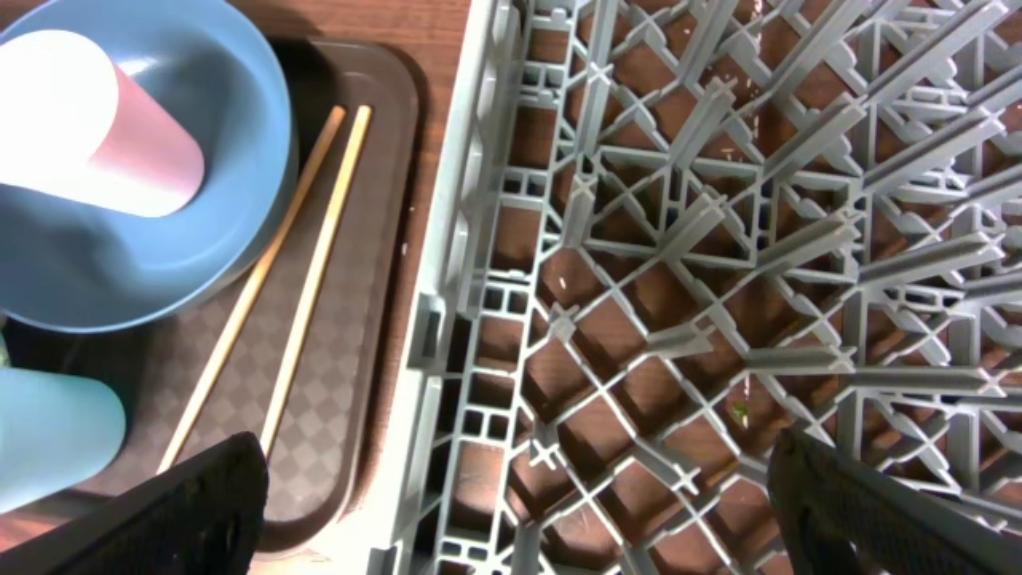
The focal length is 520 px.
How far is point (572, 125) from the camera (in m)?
0.307
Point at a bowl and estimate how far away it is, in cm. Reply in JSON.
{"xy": [104, 269], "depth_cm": 31.0}
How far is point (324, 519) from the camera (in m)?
0.277
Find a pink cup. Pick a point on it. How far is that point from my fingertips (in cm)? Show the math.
Where the fingertips would meet: at (504, 475), depth ~ 9.5 cm
Pink cup: at (98, 149), depth ~ 23.2 cm
Forward = object depth - fingertip depth = 23.2 - 9.5 = 13.7 cm
Right of the fingertips ~ -18.4 cm
Down from the fingertips ~ -9.6 cm
Distance = sqrt(forward**2 + right**2 + down**2) = sqrt(13.7**2 + (-18.4)**2 + (-9.6)**2) = 24.9 cm
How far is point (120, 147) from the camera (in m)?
0.245
